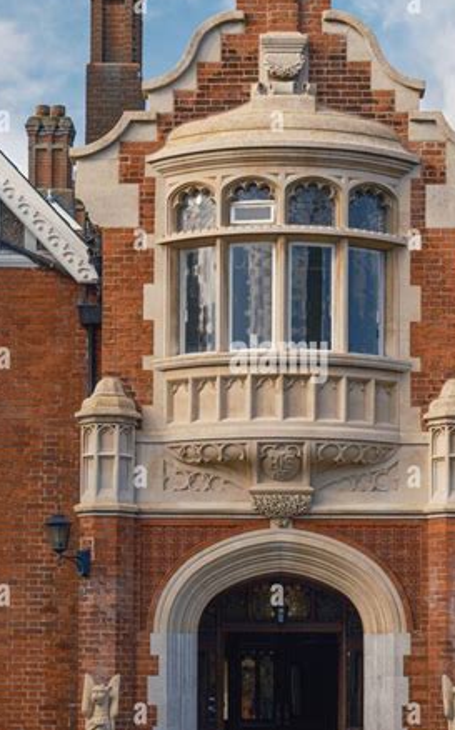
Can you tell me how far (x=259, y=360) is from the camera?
80.5 ft

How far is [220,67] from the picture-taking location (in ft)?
84.5

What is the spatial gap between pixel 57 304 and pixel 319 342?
337 cm

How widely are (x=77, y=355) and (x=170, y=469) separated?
2.04 meters

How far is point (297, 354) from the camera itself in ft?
80.4

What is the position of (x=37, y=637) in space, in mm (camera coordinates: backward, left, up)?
(-25711, 2142, -3072)

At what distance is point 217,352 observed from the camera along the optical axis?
24.7 metres

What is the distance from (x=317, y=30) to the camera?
25.8 m

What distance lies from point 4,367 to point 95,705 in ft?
14.0

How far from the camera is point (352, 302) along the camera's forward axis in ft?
82.3

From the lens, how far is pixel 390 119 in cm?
2564

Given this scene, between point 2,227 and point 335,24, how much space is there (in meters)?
4.50

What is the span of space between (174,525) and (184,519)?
0.44ft

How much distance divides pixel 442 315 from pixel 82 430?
4.19m

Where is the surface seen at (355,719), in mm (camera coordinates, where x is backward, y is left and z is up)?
(-25632, -1447, -3995)

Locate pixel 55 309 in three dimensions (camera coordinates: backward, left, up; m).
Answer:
(-26.35, 1.98, 0.64)

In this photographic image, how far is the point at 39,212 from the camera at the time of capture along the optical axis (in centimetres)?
2627

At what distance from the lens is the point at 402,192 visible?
83.5 feet
